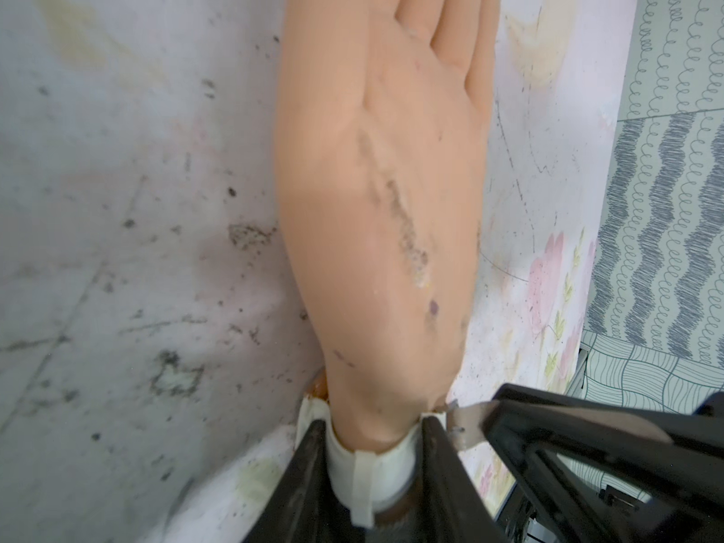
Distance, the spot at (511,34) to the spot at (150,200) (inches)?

Straight line: 7.8 in.

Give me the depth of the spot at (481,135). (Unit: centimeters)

The camera is 10.1 cm from the spot at (481,135).

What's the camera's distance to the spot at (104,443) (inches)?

2.9 in or so.

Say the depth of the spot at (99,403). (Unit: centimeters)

Somewhere near 7.0 cm.

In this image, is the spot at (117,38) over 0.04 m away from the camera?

yes

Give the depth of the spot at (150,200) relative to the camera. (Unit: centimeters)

About 7.0 cm from the camera.

